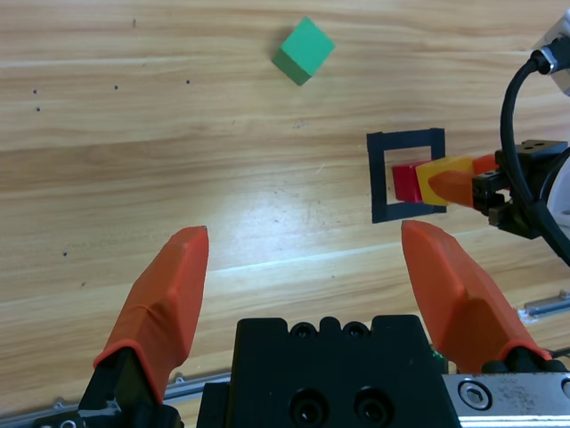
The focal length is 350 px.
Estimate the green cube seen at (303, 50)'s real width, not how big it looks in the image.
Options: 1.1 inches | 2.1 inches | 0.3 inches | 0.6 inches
2.1 inches
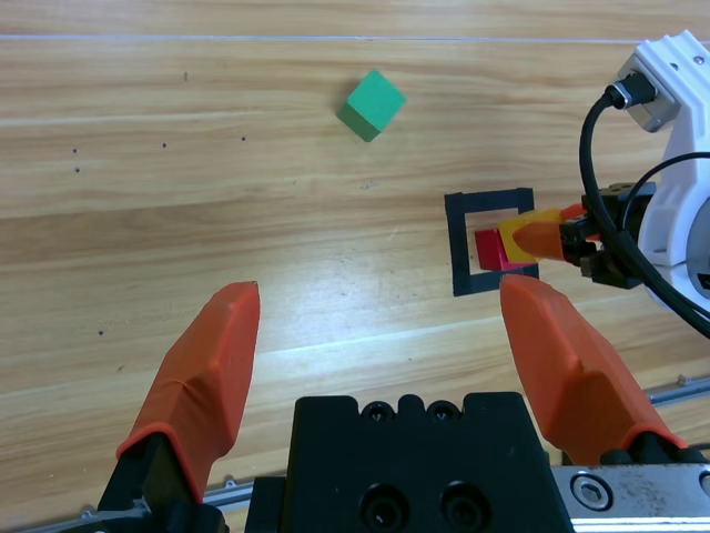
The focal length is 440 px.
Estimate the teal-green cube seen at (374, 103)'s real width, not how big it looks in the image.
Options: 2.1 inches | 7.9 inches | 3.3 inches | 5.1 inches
2.1 inches
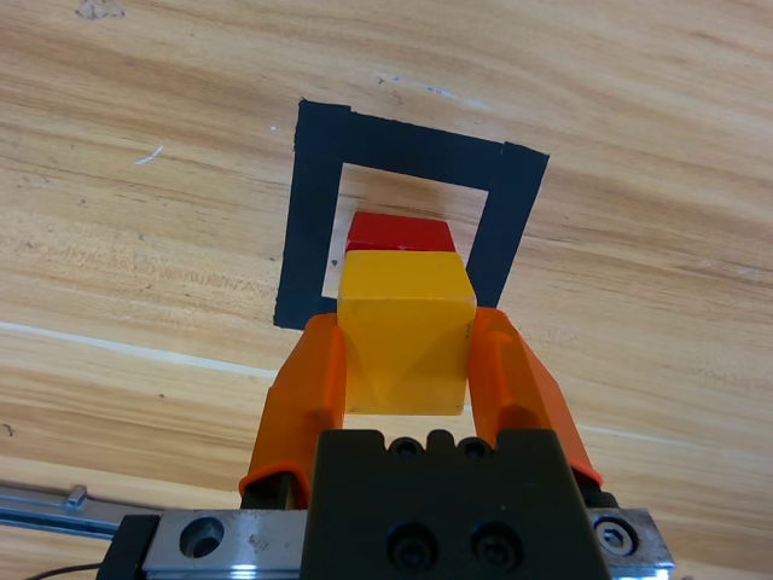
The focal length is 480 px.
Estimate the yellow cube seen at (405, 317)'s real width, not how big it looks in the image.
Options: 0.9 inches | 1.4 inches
1.4 inches
